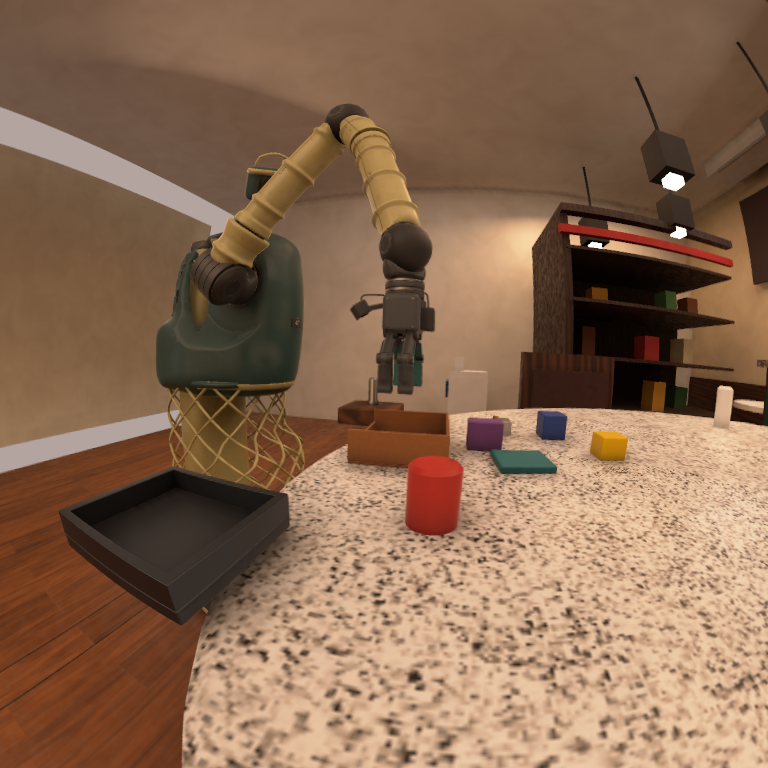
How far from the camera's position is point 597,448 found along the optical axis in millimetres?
462

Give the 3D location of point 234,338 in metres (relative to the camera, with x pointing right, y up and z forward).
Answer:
(-0.422, 0.128, 0.869)

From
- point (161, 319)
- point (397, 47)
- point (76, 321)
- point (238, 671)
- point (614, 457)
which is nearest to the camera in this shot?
point (238, 671)

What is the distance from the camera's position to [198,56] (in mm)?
1337

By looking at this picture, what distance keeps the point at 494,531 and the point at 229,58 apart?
3.134 meters

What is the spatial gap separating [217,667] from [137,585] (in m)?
0.067

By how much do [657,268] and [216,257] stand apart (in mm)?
3405

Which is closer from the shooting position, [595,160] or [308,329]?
[595,160]

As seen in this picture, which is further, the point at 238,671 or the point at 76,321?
the point at 76,321

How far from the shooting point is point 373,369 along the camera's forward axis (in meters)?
4.361

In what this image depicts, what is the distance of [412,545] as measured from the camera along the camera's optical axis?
9.90 inches

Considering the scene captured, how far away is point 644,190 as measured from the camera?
281.1 centimetres

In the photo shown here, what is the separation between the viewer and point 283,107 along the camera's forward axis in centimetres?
221.3

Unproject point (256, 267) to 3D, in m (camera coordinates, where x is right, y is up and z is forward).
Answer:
(-0.361, 0.330, 0.857)

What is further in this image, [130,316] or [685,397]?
[130,316]

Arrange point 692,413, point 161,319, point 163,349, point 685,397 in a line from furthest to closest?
1. point 161,319
2. point 685,397
3. point 692,413
4. point 163,349

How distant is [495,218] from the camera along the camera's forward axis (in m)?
3.833

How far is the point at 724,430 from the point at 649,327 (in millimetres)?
3431

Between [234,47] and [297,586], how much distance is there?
302.7cm

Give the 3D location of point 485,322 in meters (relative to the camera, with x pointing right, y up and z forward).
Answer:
(1.272, 0.771, 3.994)

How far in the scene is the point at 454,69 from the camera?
5.669 feet

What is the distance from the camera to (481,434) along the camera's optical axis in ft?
1.721

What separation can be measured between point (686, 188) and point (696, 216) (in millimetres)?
756
